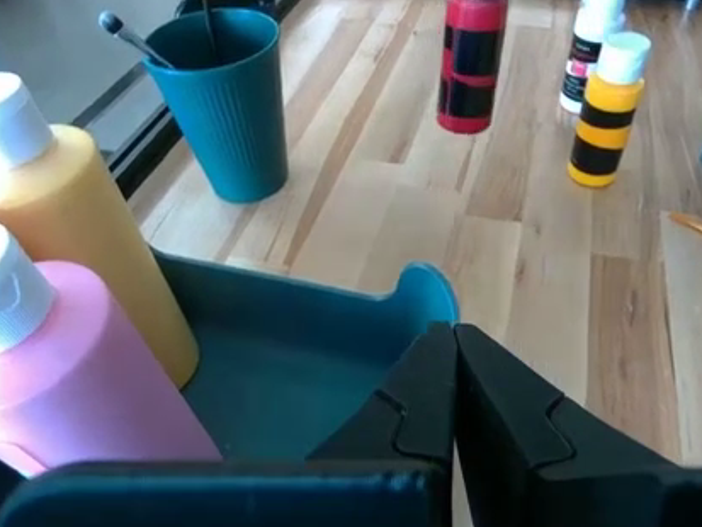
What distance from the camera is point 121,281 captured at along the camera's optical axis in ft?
0.76

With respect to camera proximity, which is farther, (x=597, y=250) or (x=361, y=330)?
(x=597, y=250)

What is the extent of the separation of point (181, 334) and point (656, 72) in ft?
1.46

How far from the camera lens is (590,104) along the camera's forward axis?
33.1 cm

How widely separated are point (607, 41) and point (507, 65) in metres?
0.19

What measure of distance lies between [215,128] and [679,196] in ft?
1.00

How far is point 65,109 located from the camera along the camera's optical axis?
7.378ft

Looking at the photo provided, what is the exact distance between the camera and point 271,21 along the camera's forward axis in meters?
0.34

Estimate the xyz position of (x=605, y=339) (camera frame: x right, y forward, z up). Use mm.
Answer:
(138, 286, -41)

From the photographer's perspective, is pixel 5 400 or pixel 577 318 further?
pixel 577 318

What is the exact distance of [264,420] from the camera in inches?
10.85

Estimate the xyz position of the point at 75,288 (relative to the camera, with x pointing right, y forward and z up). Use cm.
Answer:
(-7.6, 16.0, -0.7)

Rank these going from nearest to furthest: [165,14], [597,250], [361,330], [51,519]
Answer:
[51,519], [361,330], [597,250], [165,14]

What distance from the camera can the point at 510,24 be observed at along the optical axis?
544mm

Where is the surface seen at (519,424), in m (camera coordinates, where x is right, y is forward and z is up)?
(0.020, 0.065, -0.019)

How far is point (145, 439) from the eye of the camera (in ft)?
0.58

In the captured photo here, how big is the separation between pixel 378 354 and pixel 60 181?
6.21 inches

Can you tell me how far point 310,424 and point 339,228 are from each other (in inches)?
5.48

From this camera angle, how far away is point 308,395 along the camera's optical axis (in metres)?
0.28

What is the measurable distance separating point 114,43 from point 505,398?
2.97 metres

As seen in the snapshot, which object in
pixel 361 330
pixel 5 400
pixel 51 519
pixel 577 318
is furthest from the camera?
pixel 577 318

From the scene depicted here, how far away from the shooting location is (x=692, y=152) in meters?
0.38

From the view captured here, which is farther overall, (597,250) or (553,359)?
(597,250)
